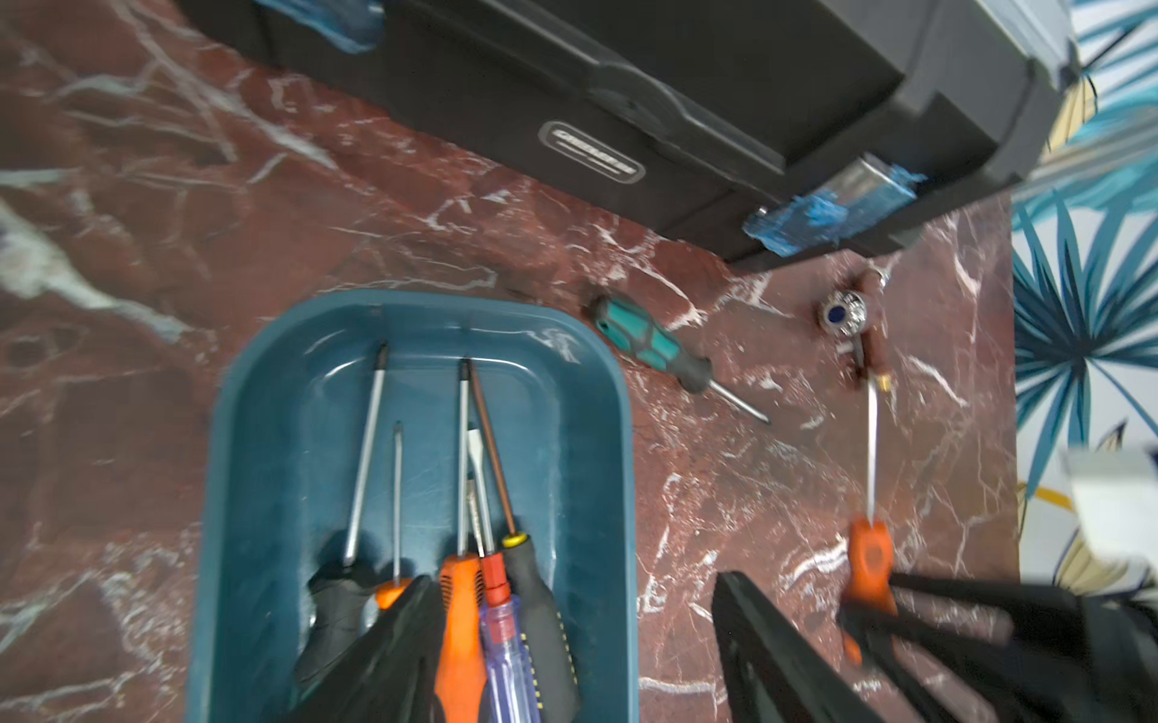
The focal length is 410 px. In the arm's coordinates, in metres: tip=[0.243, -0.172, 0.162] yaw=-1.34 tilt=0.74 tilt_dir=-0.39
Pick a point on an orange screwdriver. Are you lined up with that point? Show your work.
Orange screwdriver: at (868, 563)
Where the gripper would land, going straight down: (453, 487)
Gap right in the picture ≈ 0.175 m
Gap up in the picture ≈ -0.031 m
Picture right, in the arm's axes = (cos(yaw), sin(yaw)) = (cos(-1.34), sin(-1.34)) = (0.229, -0.973)
Picture up, in the arm's axes = (-sin(yaw), cos(yaw)) = (0.973, 0.229)
Move = gap right × picture right + gap up × picture up = 0.175 × (0.229, -0.973) + (-0.031) × (0.973, 0.229) = (0.010, -0.177) m
New position = tip + move = (0.243, -0.172) + (0.010, -0.177) = (0.253, -0.349) m
Length of the move = √(0.010² + (-0.177)²) = 0.177 m
Lined up (within 0.02 m)? 0.177 ≥ 0.02, so no
